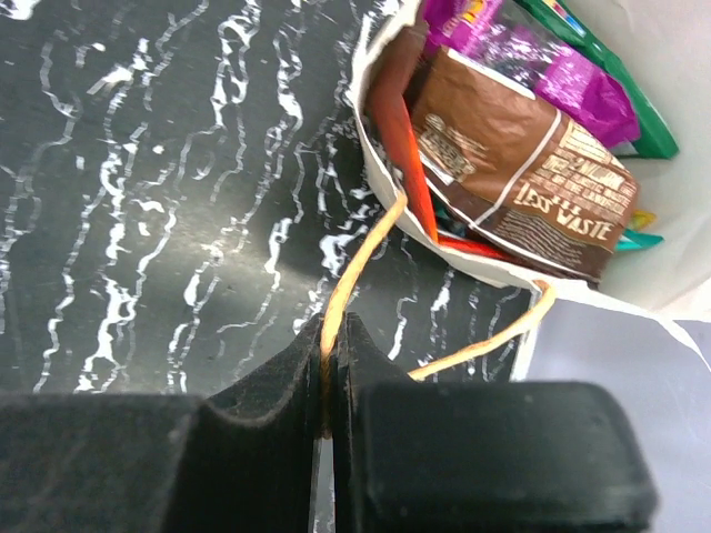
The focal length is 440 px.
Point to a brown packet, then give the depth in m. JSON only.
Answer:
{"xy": [522, 167], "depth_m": 0.299}

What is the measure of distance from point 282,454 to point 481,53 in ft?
0.970

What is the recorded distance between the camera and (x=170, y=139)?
365 mm

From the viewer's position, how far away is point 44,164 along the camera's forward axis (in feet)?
1.100

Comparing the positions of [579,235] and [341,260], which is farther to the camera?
[341,260]

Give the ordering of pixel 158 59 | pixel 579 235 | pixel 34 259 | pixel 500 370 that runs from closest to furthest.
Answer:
1. pixel 579 235
2. pixel 34 259
3. pixel 158 59
4. pixel 500 370

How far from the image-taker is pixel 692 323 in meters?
0.370

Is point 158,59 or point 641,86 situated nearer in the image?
point 641,86

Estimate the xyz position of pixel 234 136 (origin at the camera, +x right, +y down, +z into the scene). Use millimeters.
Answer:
(-107, -118, 383)

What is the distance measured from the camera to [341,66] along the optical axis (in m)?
0.415

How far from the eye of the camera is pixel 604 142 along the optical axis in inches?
12.22

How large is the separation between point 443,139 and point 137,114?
0.820ft

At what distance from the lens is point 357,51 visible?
0.416 meters

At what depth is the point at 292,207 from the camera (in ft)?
1.311

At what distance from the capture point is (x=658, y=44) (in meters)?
0.290

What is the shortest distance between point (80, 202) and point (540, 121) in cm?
34.6

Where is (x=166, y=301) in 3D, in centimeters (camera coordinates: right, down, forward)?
(-15.9, 2.6, 36.5)

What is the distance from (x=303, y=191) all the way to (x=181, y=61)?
14.9cm
